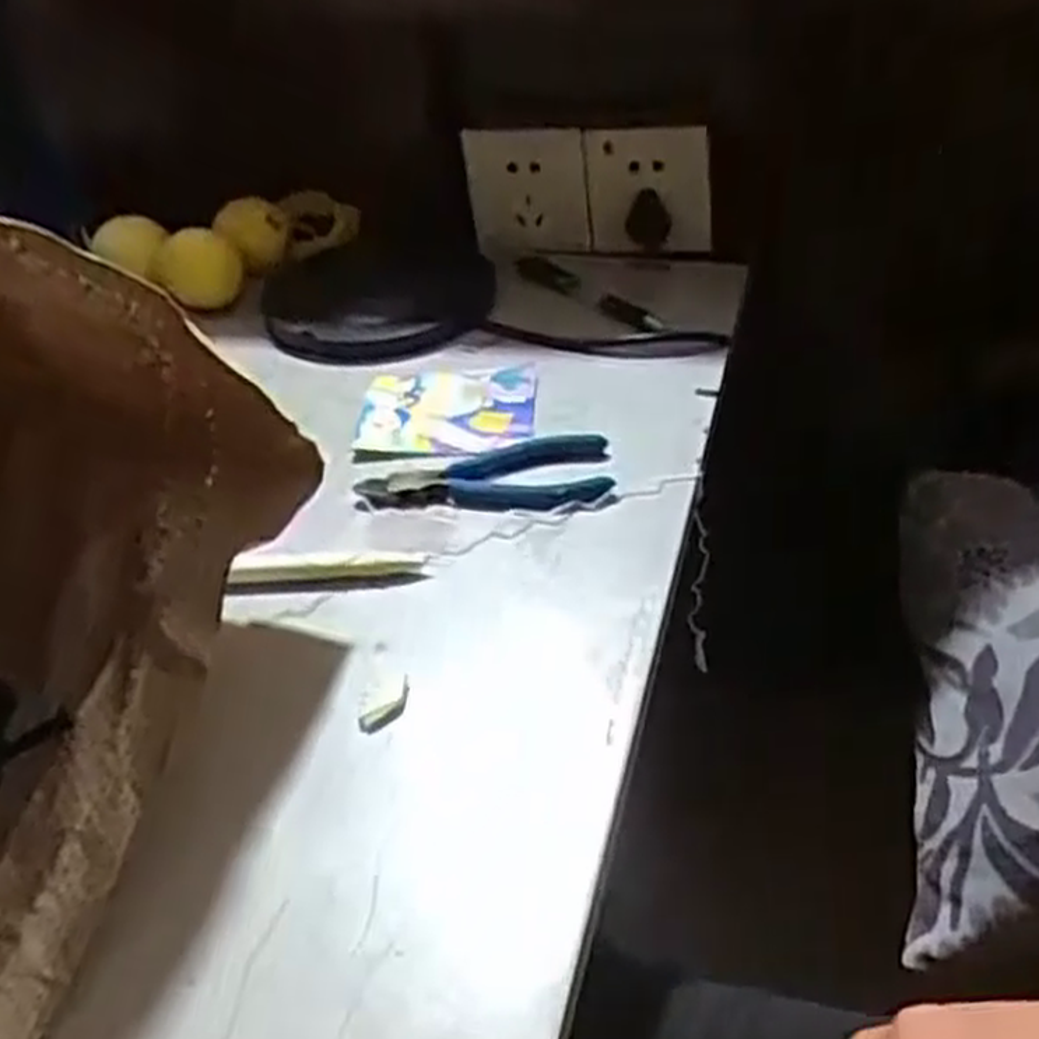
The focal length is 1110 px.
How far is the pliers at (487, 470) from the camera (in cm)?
56.2
